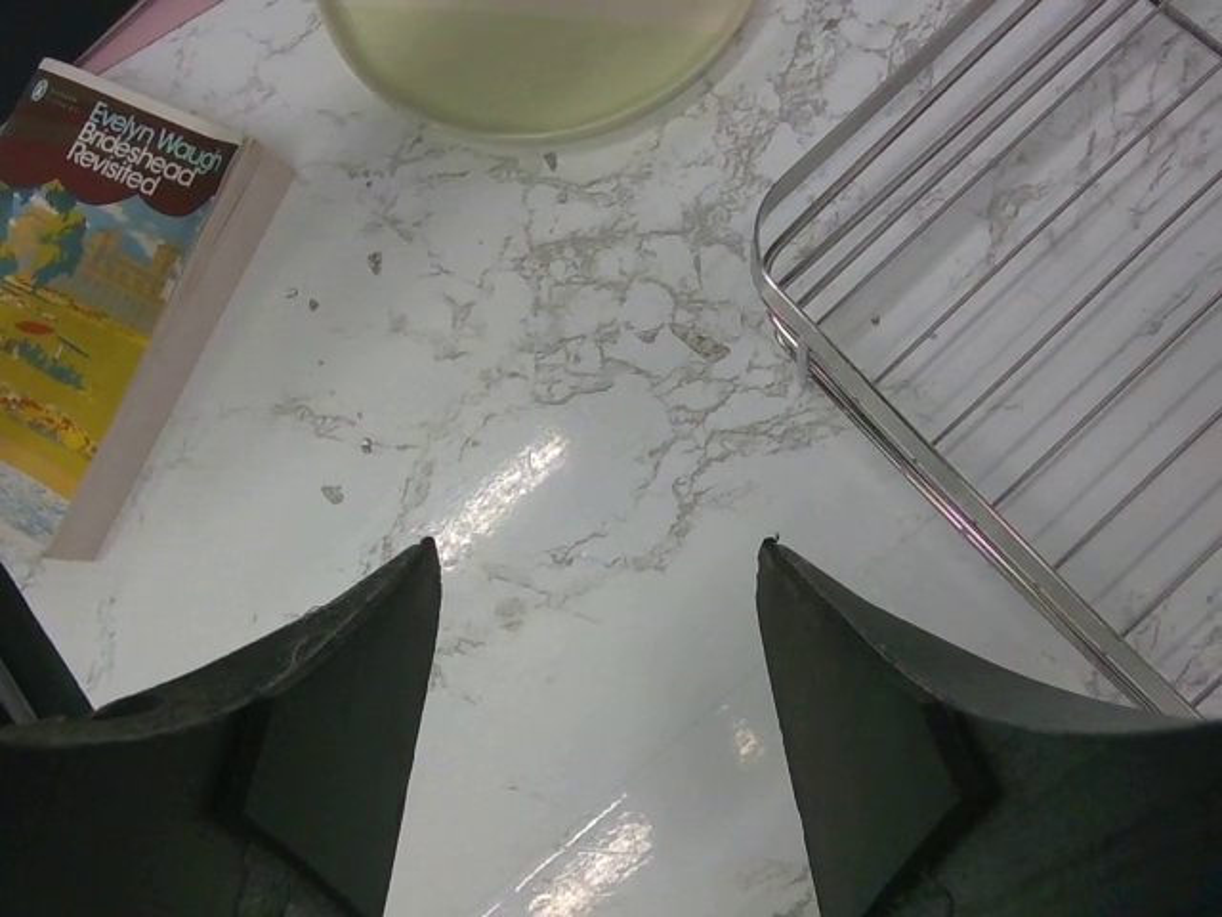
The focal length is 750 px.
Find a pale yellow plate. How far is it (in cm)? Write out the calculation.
Pixel: (520, 71)
Endpoints: (354, 70), (703, 70)
Span in the image = 703 − 354 = 349 px
Physical span ≈ 15.7 cm
Depth = focal length × physical span ÷ span in the image = 750 × 15.7 ÷ 349 = 33.7 cm
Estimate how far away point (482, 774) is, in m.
0.295
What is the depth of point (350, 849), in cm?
9.6
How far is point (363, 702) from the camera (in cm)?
10.2
